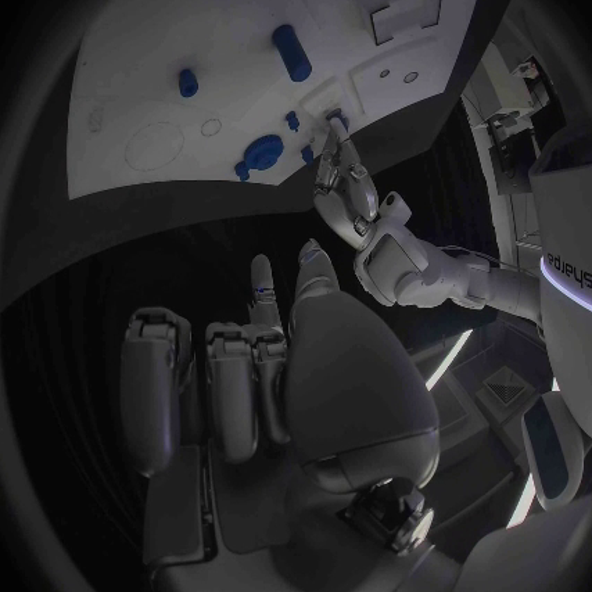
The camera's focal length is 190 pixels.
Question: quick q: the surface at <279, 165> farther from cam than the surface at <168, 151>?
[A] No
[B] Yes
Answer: [B]

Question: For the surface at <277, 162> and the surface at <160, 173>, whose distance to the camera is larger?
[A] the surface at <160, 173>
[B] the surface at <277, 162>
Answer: [B]

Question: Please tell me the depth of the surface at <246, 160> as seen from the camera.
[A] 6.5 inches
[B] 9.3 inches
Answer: [B]

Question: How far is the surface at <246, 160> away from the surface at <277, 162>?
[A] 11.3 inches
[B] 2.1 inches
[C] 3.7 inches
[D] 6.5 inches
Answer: [C]

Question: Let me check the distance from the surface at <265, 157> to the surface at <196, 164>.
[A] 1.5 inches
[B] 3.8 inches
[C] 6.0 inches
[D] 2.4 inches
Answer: [B]

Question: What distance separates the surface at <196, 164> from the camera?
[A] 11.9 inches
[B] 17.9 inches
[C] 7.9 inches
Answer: [C]

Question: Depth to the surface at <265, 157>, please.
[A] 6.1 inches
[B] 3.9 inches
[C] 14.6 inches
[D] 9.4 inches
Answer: [D]

